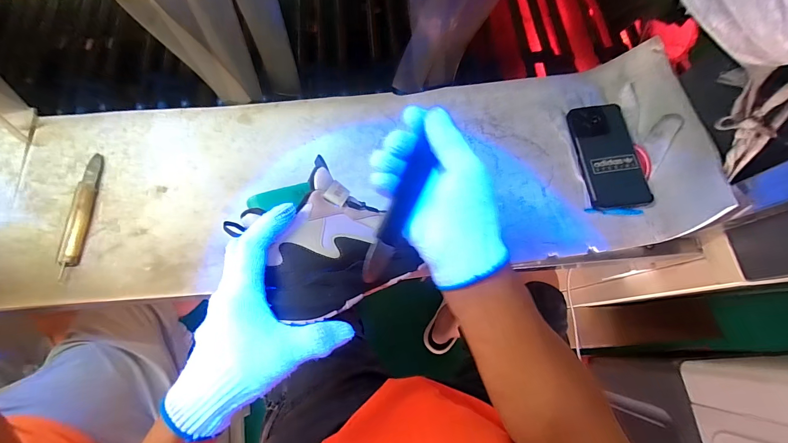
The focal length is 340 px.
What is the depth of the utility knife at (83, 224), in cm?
48.0
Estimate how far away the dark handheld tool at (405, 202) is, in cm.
31.1
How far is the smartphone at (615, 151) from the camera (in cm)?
49.0
